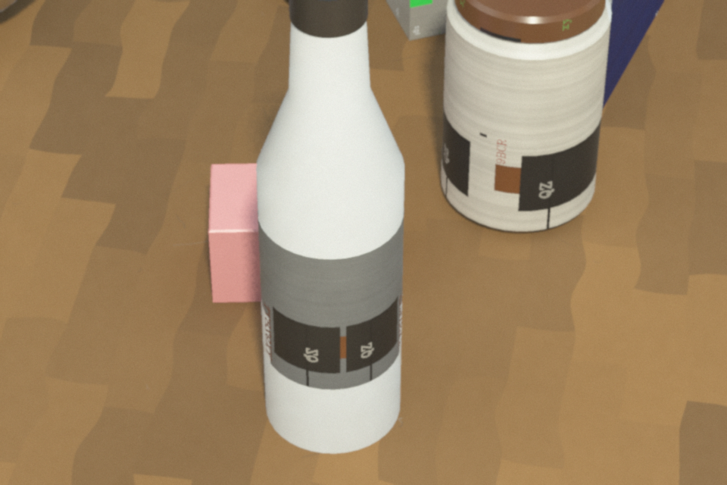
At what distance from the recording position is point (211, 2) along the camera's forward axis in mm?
1198

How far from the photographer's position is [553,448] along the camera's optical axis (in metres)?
0.953

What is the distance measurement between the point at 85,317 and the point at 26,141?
0.445 ft

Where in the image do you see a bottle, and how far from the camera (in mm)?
(331, 241), 867 mm

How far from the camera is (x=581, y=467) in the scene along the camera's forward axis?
3.098ft

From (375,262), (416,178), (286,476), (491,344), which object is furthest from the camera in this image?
(416,178)

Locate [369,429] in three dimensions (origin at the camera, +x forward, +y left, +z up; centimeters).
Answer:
(94.7, -0.3, -8.1)

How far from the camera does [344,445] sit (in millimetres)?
948

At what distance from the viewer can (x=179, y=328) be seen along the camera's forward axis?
3.307ft

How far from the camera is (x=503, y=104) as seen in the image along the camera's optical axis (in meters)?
1.000

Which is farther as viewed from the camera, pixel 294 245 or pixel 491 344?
pixel 491 344

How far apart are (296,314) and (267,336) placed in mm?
32

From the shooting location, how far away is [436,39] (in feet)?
3.848

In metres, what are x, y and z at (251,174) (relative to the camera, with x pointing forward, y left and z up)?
(1.019, 0.052, 0.032)

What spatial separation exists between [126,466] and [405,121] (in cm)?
26.8

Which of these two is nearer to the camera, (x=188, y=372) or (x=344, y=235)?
(x=344, y=235)

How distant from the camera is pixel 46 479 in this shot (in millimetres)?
939

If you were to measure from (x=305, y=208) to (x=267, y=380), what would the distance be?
0.385 ft
